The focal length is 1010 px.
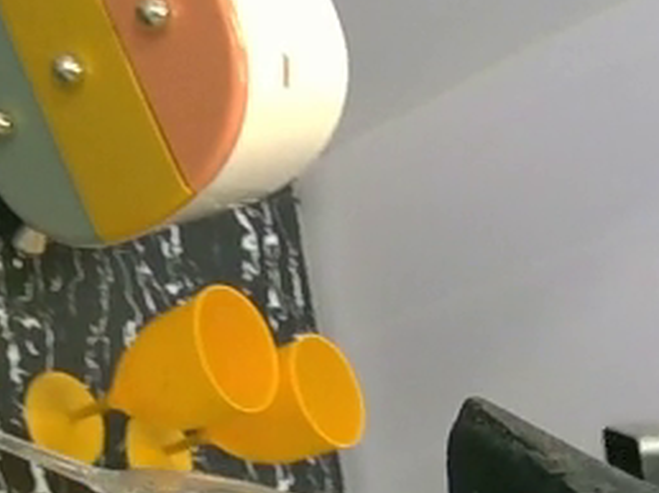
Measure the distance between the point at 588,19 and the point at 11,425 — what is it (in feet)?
2.366

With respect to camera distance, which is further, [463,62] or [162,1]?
[463,62]

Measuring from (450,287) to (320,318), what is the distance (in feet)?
0.467

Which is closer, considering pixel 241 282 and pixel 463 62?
pixel 241 282

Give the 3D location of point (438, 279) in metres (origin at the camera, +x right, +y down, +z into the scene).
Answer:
(0.109, 0.035, 1.075)

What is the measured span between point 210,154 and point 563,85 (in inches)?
21.43

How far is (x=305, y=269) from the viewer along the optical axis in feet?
3.596

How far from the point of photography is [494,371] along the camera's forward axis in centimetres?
100.7

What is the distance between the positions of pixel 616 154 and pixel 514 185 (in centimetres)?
10.1

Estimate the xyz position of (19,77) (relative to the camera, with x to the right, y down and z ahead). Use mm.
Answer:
(-215, -118, 679)

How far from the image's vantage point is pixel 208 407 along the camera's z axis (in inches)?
24.02

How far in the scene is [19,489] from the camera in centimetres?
64.7

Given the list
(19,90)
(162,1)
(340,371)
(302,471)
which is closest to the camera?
(162,1)

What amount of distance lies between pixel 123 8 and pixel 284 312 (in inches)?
17.97

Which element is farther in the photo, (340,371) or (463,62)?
(463,62)

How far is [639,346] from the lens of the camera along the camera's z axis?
0.942 metres

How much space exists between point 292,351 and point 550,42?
1.803ft

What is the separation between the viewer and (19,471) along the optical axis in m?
0.654

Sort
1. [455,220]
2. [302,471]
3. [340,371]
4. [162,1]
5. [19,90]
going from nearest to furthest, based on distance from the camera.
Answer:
[162,1] → [19,90] → [340,371] → [302,471] → [455,220]

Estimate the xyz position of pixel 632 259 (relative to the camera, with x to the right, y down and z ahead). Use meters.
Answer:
(0.271, 0.013, 0.973)

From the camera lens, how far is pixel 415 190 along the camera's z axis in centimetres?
112.7

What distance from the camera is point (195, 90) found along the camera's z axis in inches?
24.79

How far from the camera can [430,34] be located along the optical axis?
3.499 ft
